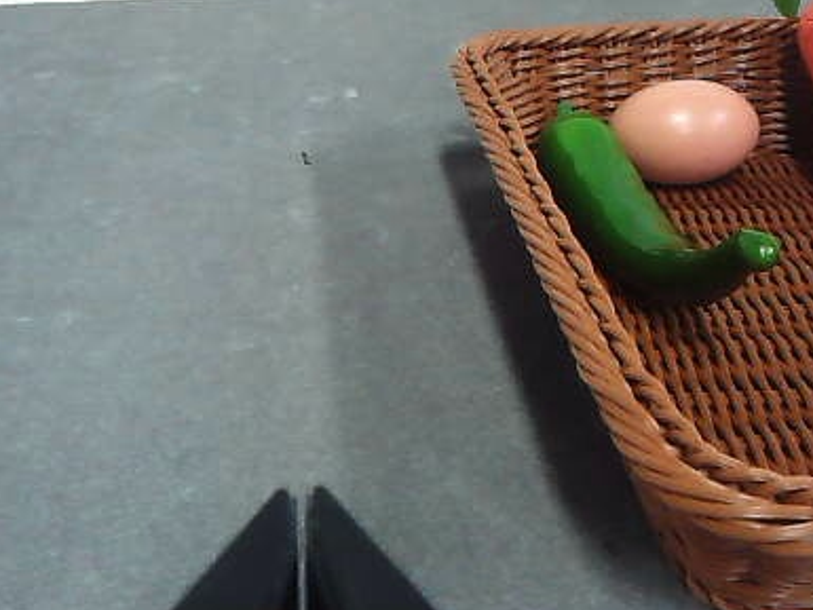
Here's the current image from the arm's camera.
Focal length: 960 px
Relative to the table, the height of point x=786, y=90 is 3.6 centimetres.
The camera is 21.6 centimetres above the table.
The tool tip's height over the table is 12.4 centimetres.
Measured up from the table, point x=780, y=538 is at 5.9 centimetres.
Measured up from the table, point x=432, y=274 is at 0.0 centimetres.
